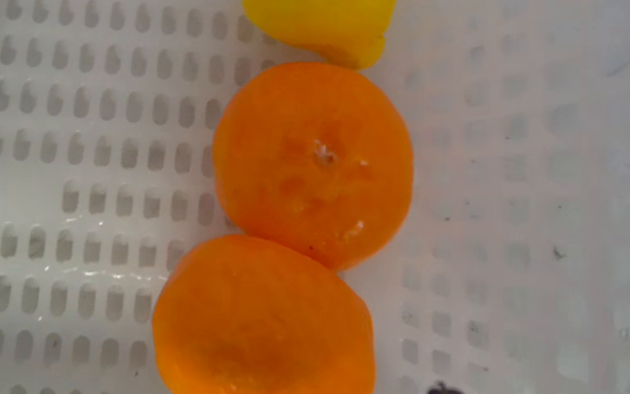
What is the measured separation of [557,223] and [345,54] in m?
0.075

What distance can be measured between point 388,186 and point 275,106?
0.038 meters

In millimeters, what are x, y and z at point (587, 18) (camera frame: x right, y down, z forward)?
(63, -41, 141)

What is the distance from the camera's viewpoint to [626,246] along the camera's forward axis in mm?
134

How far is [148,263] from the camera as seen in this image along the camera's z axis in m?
0.189

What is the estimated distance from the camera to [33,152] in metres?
0.179

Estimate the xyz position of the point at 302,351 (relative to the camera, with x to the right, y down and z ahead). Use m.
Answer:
(-0.005, 0.034, 0.142)

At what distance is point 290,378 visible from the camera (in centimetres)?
14.1

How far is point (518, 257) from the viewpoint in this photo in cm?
16.1

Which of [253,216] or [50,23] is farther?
[50,23]

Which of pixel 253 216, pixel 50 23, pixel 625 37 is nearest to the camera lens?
pixel 625 37

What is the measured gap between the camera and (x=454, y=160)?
0.183 metres

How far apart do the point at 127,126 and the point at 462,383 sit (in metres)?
0.129

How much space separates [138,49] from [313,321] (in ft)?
0.361

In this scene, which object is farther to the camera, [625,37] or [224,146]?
[224,146]

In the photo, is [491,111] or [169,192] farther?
[169,192]

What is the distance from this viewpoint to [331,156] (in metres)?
0.156

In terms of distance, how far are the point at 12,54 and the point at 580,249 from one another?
181mm

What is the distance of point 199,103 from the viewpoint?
193 mm

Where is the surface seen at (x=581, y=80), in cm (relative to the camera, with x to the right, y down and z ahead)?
(6.1, -2.7, 14.3)

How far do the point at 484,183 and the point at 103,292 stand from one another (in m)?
0.125

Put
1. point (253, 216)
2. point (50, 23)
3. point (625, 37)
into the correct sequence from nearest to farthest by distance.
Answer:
point (625, 37) < point (253, 216) < point (50, 23)

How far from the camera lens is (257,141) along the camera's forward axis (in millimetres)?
158
